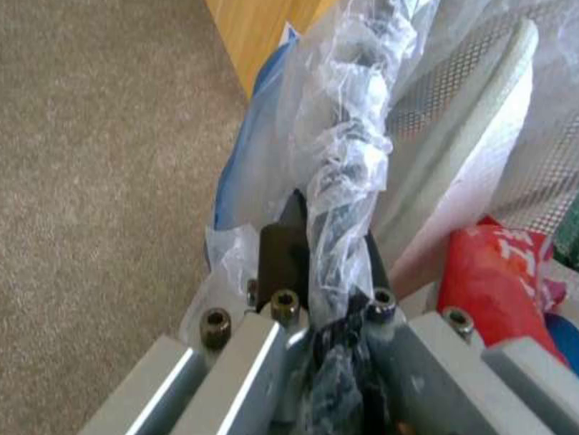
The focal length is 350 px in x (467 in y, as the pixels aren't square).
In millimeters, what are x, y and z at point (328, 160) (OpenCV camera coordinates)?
(11, -12, 102)

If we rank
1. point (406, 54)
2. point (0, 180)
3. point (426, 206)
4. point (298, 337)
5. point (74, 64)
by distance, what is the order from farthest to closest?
point (74, 64), point (0, 180), point (426, 206), point (406, 54), point (298, 337)

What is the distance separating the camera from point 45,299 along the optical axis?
334mm

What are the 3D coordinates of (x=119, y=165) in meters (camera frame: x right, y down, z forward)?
(-0.198, -0.045, 0.399)

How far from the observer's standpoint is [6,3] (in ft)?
1.278

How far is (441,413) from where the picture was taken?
76mm

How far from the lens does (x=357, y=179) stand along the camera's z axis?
0.331 feet

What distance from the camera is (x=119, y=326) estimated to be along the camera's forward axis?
358 millimetres

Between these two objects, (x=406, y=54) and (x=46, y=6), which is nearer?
(x=406, y=54)

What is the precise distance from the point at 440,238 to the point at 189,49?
1.420 ft

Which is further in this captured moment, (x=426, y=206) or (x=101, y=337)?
(x=101, y=337)

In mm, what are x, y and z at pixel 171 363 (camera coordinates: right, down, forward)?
(-27, 25, 78)

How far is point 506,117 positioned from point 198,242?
0.351 metres

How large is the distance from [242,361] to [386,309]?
4.0 cm

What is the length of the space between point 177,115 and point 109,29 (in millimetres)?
119

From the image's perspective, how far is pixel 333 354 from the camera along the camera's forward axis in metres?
0.094

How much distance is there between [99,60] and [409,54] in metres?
0.425

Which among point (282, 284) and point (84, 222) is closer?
point (282, 284)

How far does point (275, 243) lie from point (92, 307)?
0.316m

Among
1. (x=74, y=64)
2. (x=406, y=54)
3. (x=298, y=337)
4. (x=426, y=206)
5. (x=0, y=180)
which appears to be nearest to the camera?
(x=298, y=337)

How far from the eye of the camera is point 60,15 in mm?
413

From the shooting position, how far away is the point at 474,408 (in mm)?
67

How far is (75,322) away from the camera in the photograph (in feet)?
1.118
